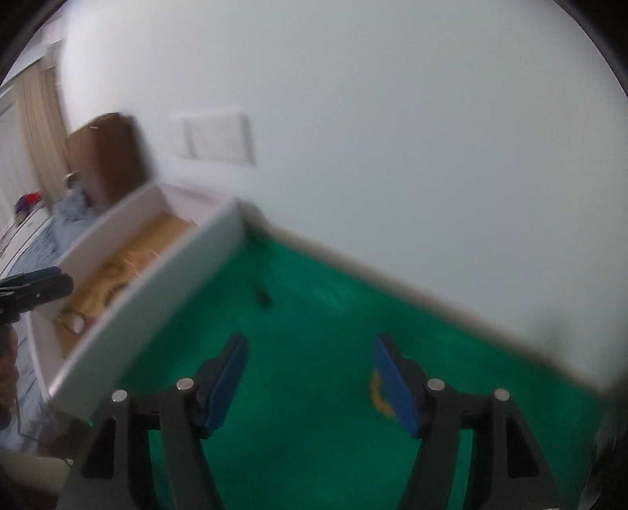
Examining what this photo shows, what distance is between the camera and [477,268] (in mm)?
264

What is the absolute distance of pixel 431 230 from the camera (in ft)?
0.90

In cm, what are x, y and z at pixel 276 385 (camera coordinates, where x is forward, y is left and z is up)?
(28.7, 4.3, -14.9)

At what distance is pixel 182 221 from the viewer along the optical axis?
523mm

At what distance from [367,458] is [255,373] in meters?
0.18

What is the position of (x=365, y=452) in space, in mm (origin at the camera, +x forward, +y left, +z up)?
(225, -68, -220)

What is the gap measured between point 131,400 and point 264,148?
13.99 inches

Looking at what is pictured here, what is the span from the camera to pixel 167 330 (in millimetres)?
331

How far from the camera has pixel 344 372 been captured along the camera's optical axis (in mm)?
299

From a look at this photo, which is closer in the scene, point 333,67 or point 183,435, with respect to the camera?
point 183,435

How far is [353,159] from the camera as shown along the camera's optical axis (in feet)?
0.90

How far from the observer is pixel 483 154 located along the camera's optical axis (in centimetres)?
18.1

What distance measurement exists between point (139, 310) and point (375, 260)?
0.36m

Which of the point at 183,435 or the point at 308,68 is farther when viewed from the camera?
the point at 308,68

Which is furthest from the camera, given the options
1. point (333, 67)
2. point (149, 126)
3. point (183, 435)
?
point (149, 126)

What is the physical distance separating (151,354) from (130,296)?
0.328ft

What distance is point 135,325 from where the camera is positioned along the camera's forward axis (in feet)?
0.94
